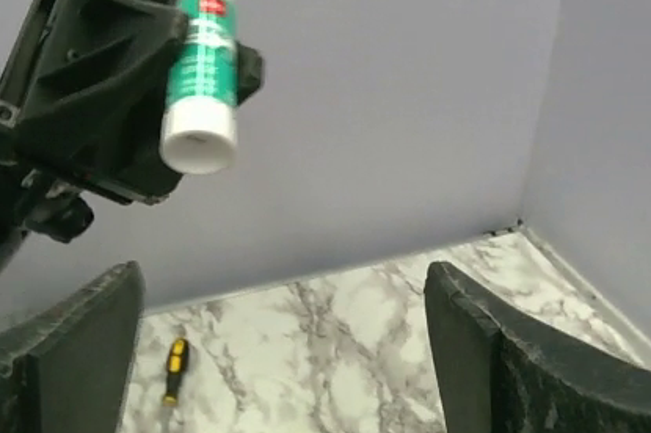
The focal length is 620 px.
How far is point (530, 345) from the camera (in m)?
0.091
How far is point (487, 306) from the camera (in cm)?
11.1
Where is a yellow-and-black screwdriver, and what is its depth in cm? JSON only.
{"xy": [178, 364], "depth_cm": 71.6}
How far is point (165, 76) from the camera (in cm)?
18.5
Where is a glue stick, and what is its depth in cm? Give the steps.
Location: (201, 98)
Endpoints: (171, 70), (236, 70)
Size in the image = 236 - 171 = 65 px
Actual size ~ 1.8 cm
Distance from the camera = focal length * actual size / size in the image = 620 * 1.8 / 65 = 17.2 cm
